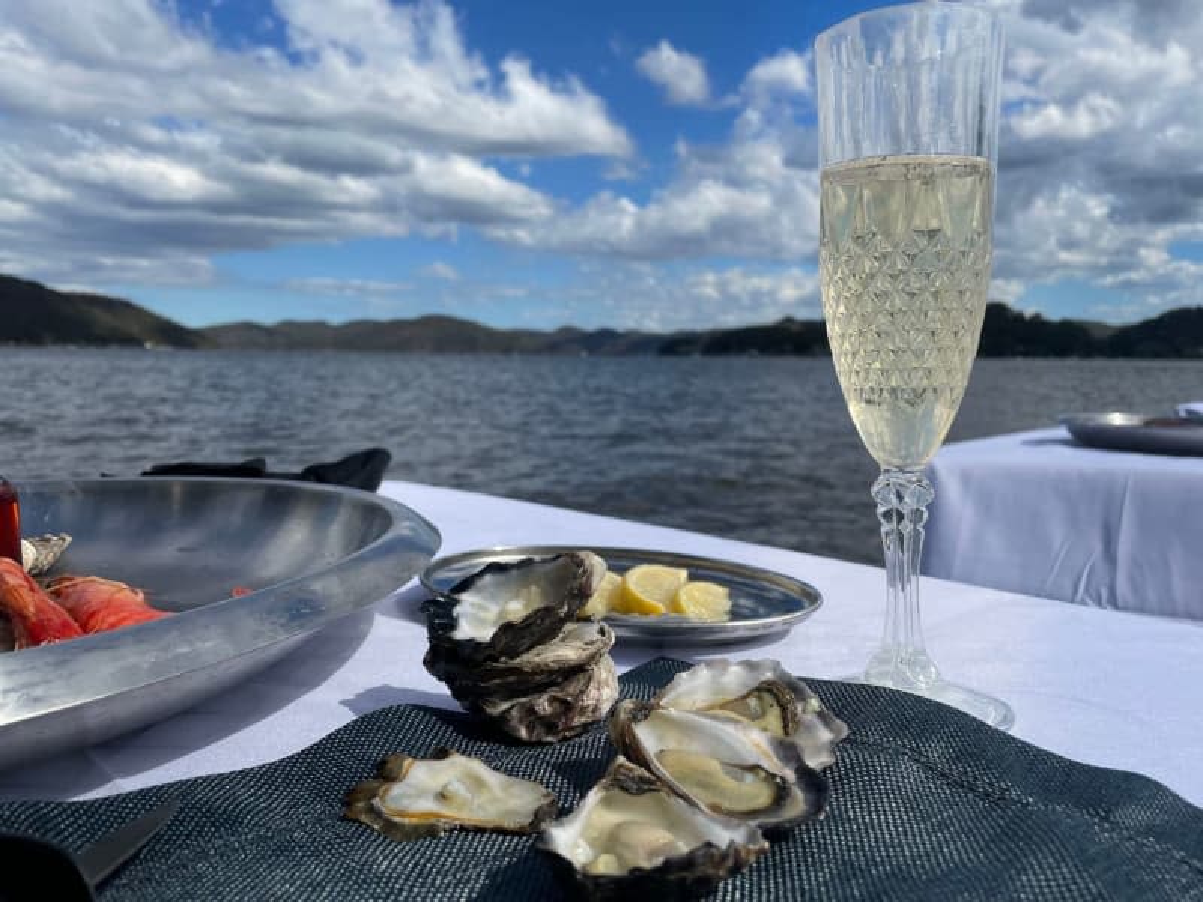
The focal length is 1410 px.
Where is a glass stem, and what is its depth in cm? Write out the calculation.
Position in the image: (903, 581)
Edge pixels: (903, 469), (903, 687)
Apparent size = 687 - 469 = 218 px
Real size: about 8.6 cm
Depth = focal length * real size / apparent size = 1410 * 8.6 / 218 = 55.6 cm
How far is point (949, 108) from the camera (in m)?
0.539
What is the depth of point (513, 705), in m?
0.454
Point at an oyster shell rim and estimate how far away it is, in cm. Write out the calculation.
Position in the image: (776, 747)
Edge pixels: (608, 719), (826, 803)
Apparent size = sqrt((826 - 608)^2 + (803 - 719)^2) = 234 px
Real size: about 6.6 cm
Depth = focal length * real size / apparent size = 1410 * 6.6 / 234 = 39.8 cm
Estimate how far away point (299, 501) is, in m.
0.692
